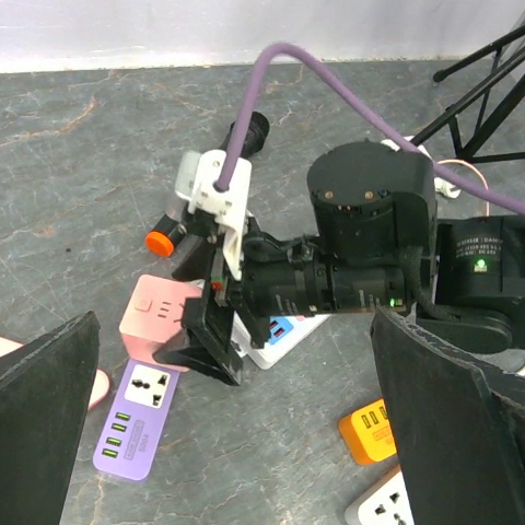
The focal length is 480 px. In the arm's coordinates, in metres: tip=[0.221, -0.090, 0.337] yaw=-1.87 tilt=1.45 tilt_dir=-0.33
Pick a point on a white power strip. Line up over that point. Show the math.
White power strip: at (291, 328)
Spot straight below the gripper: (176, 478)
Error right in the picture ≈ 0.106 m
Error up in the picture ≈ 0.141 m
Picture right, in the arm's axes = (cos(yaw), sin(yaw)) = (cos(-1.87), sin(-1.87)) = (-0.295, -0.956)
Picture up, in the arm's axes = (-sin(yaw), cos(yaw)) = (0.956, -0.295)
Move = error right * picture right + error up * picture up = 0.106 * (-0.295, -0.956) + 0.141 * (0.956, -0.295) = (0.104, -0.143) m
Goal = tip + move = (0.221, -0.090) + (0.104, -0.143) = (0.325, -0.233) m
Distance to move = sqrt(0.104^2 + (-0.143)^2) = 0.177 m
Lined up to begin with (within 0.02 m)? 0.177 >= 0.02, so no
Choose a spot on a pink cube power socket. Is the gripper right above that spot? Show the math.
Pink cube power socket: at (149, 325)
Spot straight below the gripper: (176, 478)
Error right in the picture ≈ -0.035 m
Error up in the picture ≈ 0.104 m
Picture right, in the arm's axes = (cos(yaw), sin(yaw)) = (cos(-1.87), sin(-1.87)) = (-0.295, -0.956)
Picture up, in the arm's axes = (-sin(yaw), cos(yaw)) = (0.956, -0.295)
Move = error right * picture right + error up * picture up = -0.035 * (-0.295, -0.956) + 0.104 * (0.956, -0.295) = (0.110, 0.003) m
Goal = tip + move = (0.221, -0.090) + (0.110, 0.003) = (0.331, -0.087) m
Distance to move = sqrt(0.110^2 + 0.003^2) = 0.110 m
Lined up (within 0.02 m)? 0.110 >= 0.02, so no
